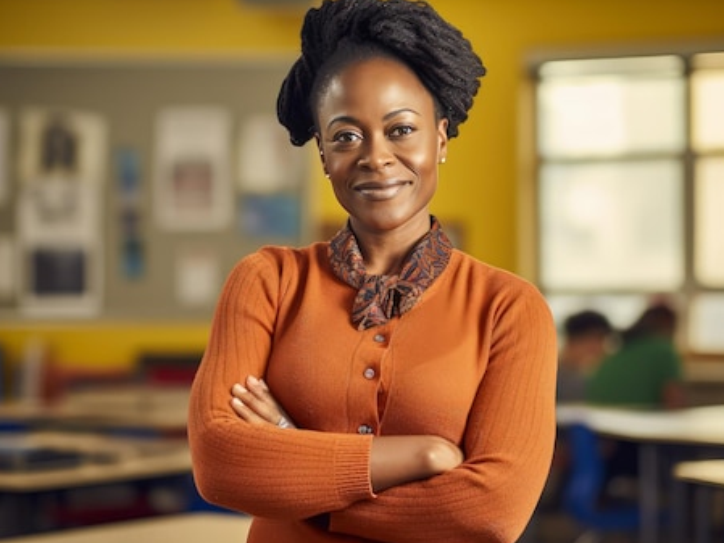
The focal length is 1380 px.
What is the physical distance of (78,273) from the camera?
8.87m

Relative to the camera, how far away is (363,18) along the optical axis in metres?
1.69

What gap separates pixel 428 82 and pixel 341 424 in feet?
1.42

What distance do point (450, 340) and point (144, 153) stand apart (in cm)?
738

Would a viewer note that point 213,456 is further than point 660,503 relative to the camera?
No

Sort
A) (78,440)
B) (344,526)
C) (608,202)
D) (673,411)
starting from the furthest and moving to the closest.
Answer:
(608,202) > (673,411) > (78,440) > (344,526)

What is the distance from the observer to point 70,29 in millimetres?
8979

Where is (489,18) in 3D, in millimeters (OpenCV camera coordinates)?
(799, -1589, 8648)

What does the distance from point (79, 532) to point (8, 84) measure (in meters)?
6.41

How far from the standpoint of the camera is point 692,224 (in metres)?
8.39

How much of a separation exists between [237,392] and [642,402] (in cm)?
517

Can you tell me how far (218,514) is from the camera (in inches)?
136

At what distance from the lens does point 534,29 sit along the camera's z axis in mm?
8601

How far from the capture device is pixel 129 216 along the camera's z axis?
8.86 m

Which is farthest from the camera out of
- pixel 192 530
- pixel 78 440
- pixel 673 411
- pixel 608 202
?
pixel 608 202

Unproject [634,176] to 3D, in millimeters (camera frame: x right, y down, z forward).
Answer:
(1689, -590, 8517)

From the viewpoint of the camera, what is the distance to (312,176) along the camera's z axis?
8768 millimetres

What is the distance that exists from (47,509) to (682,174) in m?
4.77

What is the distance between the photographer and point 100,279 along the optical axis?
348 inches

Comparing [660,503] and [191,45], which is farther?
[191,45]

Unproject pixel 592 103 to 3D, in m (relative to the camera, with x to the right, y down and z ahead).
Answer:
(1.45, -1.05, 8.62)

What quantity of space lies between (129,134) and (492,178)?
2.33 metres

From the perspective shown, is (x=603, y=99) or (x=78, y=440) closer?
(x=78, y=440)
